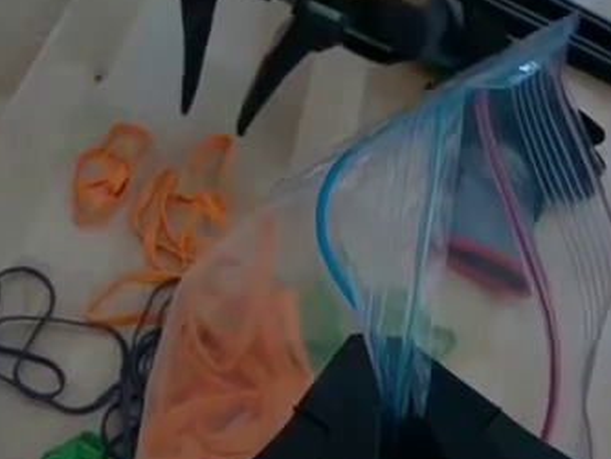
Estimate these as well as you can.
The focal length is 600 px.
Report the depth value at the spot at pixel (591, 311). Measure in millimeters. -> 450
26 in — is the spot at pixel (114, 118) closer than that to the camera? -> yes
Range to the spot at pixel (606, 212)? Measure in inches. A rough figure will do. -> 20
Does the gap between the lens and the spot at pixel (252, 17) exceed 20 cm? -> yes
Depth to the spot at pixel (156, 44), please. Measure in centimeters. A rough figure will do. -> 42
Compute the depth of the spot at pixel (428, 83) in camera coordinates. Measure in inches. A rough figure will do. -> 20
